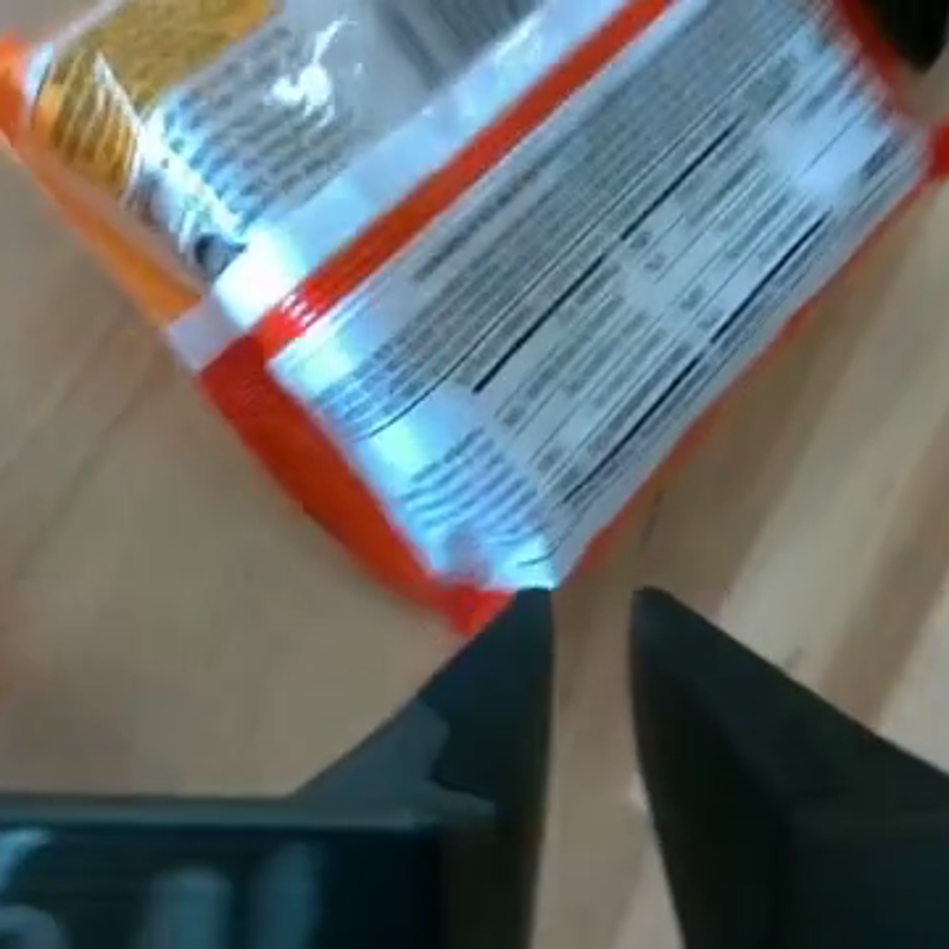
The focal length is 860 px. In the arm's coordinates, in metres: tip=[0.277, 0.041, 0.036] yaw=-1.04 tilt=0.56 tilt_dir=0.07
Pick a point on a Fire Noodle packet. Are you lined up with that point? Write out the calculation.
Fire Noodle packet: at (467, 220)
Going straight down, the gripper lands at: (508, 623)
Error right in the picture ≈ -0.016 m
Error up in the picture ≈ 0.058 m
Picture right, in the arm's axes = (cos(yaw), sin(yaw)) = (cos(-1.04), sin(-1.04)) = (0.506, -0.862)
Picture up, in the arm's axes = (-sin(yaw), cos(yaw)) = (0.862, 0.506)
Move = error right × picture right + error up × picture up = -0.016 × (0.506, -0.862) + 0.058 × (0.862, 0.506) = (0.042, 0.043) m
Goal = tip + move = (0.277, 0.041) + (0.042, 0.043) = (0.319, 0.084) m
Distance to move = √(0.042² + 0.043²) = 0.060 m
Lined up (within 0.02 m)? 0.060 ≥ 0.02, so no
